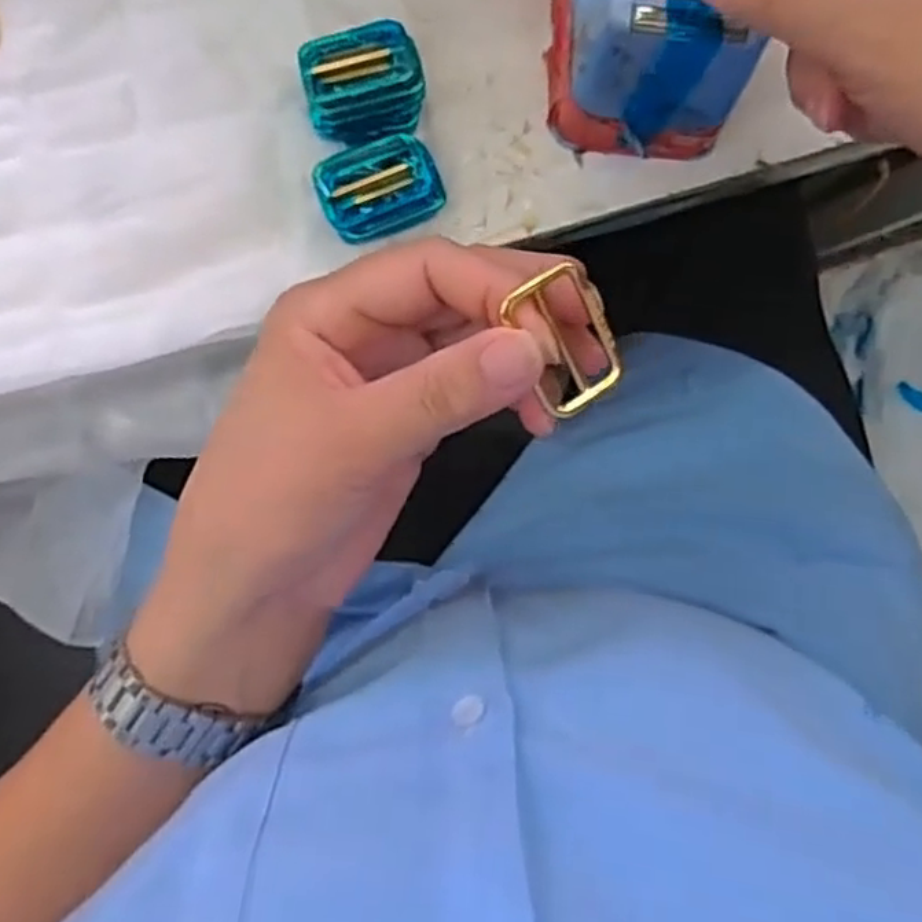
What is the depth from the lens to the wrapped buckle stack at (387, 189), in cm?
36.4
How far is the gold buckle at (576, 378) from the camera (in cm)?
27.2
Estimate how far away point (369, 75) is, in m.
0.344
